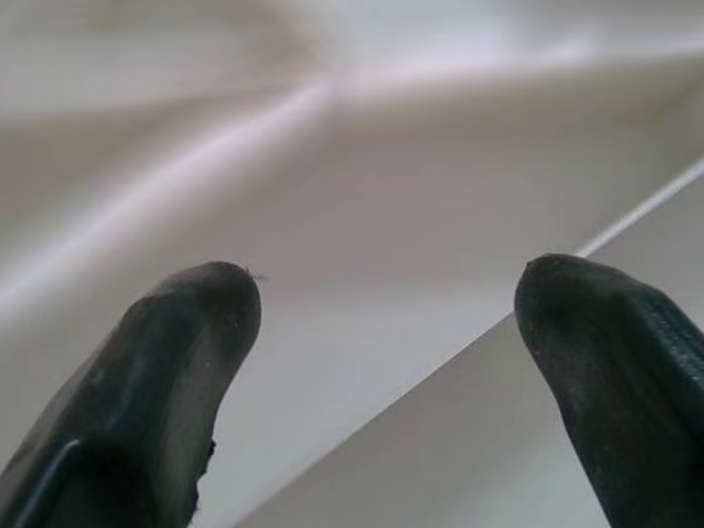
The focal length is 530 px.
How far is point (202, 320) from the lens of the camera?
0.074 m

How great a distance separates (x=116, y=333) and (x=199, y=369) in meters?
0.013

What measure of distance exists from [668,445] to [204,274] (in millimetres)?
69

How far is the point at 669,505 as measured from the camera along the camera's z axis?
0.203ft

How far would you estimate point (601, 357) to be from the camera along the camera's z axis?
7.3 cm

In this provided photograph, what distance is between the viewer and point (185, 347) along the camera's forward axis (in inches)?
2.66

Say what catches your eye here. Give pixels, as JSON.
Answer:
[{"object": "thin white rib", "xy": [466, 338]}]

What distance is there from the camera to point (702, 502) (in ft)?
0.189

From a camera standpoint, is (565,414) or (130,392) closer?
(130,392)

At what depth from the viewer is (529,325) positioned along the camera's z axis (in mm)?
94

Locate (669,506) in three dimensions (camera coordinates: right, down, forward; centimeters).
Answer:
(3.8, 2.9, 6.2)

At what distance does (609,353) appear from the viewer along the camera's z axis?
2.79 inches

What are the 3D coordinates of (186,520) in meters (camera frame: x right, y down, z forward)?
(-0.024, 0.037, 0.075)

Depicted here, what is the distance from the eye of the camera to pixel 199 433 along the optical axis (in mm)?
73

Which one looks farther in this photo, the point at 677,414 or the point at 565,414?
the point at 565,414

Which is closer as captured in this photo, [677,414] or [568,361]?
[677,414]

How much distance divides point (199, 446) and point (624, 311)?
0.203 feet
